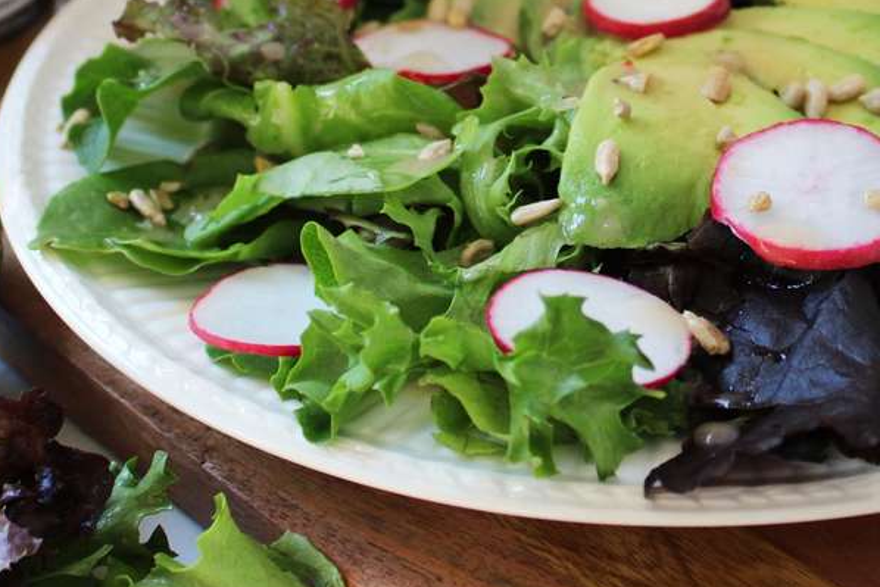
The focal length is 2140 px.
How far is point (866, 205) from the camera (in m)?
0.381
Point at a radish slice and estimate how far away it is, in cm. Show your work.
Location: (601, 309)
Edge pixels: (496, 292), (690, 340)
Apparent size = sqrt((690 - 496)**2 + (340 - 292)**2) = 200 px
Actual size ~ 3.6 cm
Depth = focal length * actual size / apparent size = 2140 * 3.6 / 200 = 38.5 cm
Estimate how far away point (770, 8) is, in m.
0.445
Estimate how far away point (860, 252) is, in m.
0.377
